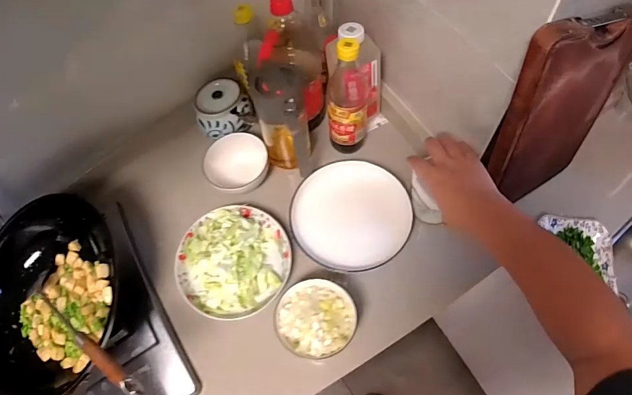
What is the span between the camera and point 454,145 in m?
0.531

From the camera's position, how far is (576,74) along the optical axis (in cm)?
40.5

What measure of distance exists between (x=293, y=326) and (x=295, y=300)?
0.042 metres

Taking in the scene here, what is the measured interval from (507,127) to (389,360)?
127.7 centimetres

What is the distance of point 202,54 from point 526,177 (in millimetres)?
731

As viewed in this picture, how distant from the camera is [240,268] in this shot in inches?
24.11

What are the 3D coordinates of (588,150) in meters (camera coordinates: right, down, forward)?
(1.918, -0.412, 2.389)

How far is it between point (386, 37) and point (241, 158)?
335 millimetres

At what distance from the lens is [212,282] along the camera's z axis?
602 mm

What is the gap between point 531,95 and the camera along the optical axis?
39.8 cm

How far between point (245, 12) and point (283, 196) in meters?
0.358

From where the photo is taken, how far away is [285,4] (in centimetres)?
55.2

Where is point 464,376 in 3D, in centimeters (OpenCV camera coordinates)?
(54.8, 65.4, 131.0)

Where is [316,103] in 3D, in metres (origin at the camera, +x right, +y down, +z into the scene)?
(-0.002, -0.170, 0.717)

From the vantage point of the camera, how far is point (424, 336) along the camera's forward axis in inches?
55.22

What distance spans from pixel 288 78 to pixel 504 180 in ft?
1.140

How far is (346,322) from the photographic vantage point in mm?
575

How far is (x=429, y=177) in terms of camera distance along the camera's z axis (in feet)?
1.695
